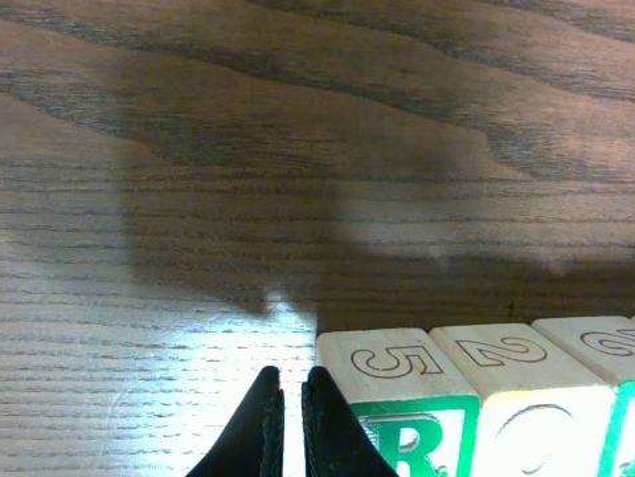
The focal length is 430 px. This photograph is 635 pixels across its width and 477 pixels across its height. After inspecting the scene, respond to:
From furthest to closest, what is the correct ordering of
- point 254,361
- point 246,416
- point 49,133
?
point 254,361 → point 49,133 → point 246,416

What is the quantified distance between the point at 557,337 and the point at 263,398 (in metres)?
0.08

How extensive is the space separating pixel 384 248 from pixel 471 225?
0.077ft

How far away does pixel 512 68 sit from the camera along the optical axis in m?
0.10

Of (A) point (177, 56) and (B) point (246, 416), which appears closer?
(B) point (246, 416)

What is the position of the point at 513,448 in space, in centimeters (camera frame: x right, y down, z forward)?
(4.2, 4.5, 9.5)

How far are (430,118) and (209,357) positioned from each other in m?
0.08

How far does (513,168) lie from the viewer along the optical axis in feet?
0.36

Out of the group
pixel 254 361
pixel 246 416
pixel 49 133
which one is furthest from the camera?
pixel 254 361

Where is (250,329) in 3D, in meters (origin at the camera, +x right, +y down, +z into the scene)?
(-0.017, 0.023, 0.111)

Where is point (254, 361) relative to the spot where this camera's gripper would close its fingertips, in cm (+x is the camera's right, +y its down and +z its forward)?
(-1.0, -0.1, 1.8)

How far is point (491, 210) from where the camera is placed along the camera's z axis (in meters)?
0.11

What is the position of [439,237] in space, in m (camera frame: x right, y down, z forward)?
(0.031, 0.000, 0.113)

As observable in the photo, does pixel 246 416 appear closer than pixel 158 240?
Yes

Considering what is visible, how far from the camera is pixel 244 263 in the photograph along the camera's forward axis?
4.16 inches

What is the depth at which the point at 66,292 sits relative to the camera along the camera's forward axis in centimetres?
10.0

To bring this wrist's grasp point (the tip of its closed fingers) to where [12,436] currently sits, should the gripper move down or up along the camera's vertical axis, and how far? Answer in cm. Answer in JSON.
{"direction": "down", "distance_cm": 1.8}

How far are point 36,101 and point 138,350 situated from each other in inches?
2.48

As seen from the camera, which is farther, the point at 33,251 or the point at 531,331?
the point at 531,331

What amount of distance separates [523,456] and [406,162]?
7.1 cm

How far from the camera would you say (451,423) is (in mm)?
90

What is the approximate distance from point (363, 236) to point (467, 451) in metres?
0.05

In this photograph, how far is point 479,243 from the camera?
0.12m

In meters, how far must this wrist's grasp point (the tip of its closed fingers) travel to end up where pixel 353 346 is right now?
0.02

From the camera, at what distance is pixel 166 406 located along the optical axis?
112 mm

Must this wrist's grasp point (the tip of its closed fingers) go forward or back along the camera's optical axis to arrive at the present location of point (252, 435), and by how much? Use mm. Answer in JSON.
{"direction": "back", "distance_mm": 31}

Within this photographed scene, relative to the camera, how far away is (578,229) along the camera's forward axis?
0.12m
